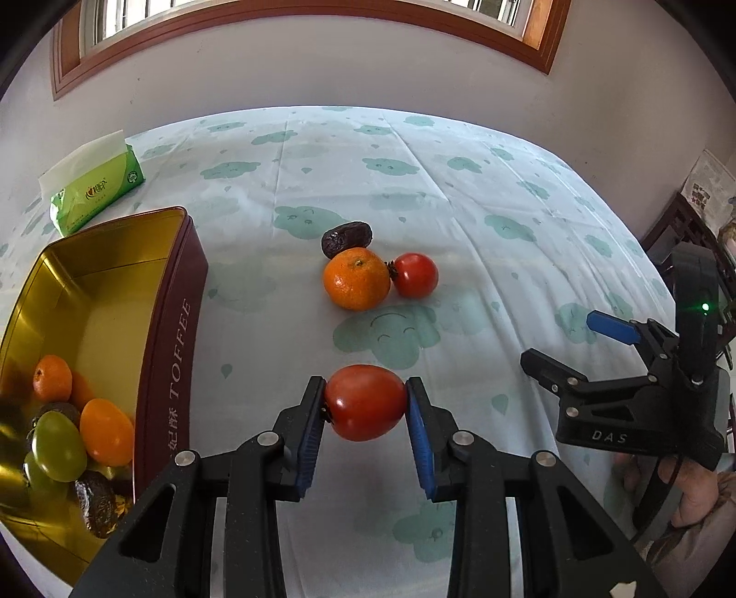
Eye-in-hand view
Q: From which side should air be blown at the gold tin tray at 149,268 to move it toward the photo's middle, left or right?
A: left
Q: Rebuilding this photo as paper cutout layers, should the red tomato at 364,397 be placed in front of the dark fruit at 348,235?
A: yes
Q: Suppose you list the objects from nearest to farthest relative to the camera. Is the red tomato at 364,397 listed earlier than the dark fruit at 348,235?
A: yes
